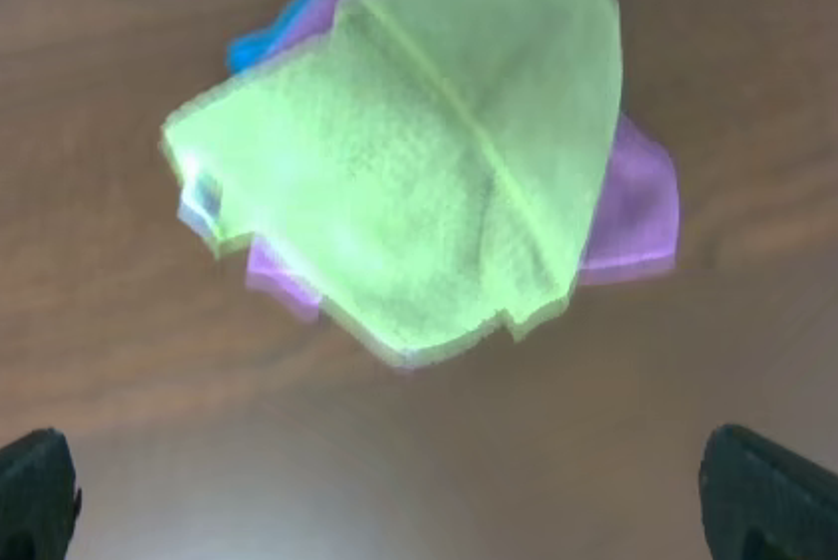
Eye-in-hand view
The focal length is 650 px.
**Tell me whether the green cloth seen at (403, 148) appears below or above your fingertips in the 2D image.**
above

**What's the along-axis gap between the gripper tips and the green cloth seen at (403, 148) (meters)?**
0.203 m

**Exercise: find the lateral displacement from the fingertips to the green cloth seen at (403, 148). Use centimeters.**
right 1.0 cm

